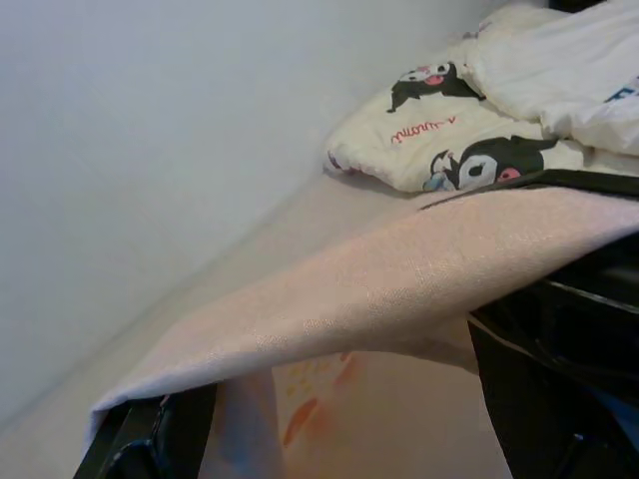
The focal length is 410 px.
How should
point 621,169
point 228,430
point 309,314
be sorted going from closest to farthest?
point 309,314
point 228,430
point 621,169

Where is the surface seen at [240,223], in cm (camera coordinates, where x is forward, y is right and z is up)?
(90.1, -18.3, 3.5)

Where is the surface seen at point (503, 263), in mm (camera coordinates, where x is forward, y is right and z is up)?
(58, 26, -4)

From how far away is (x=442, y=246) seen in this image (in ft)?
0.215

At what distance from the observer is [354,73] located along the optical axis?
37.86 inches

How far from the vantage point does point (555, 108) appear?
0.643 meters

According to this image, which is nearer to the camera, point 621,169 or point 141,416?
point 141,416

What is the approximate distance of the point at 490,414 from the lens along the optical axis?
0.087 metres

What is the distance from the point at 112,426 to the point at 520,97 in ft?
2.770

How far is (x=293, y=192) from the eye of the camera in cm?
95.9

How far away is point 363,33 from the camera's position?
94.7 cm

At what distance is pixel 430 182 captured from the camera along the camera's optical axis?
0.722 m

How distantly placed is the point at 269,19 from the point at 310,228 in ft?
1.410

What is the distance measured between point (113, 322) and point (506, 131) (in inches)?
32.27

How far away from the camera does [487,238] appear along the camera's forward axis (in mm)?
62

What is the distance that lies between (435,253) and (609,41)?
93.4cm

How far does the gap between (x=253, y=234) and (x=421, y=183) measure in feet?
1.280

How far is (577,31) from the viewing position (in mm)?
799

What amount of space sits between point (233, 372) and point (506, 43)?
3.297ft

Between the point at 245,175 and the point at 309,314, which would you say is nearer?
the point at 309,314

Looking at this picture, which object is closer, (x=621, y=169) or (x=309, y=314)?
(x=309, y=314)

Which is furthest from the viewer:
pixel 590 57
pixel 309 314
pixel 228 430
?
pixel 590 57

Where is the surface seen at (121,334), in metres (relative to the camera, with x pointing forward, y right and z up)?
(0.821, -0.410, -0.196)
